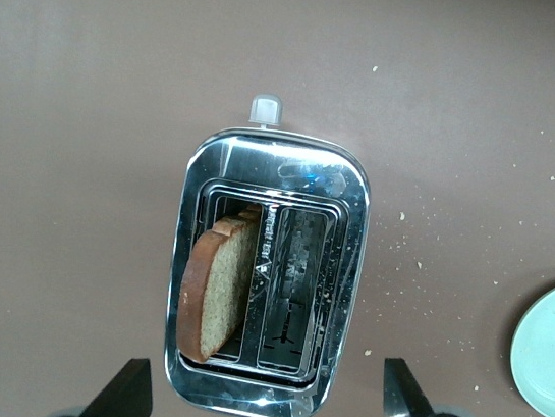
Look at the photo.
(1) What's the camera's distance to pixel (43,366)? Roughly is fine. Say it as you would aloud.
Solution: Fifty-six centimetres.
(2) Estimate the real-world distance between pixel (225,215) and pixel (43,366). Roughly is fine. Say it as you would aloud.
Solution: Forty-three centimetres.
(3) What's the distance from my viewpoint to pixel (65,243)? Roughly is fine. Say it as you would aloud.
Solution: Fifty-three centimetres.
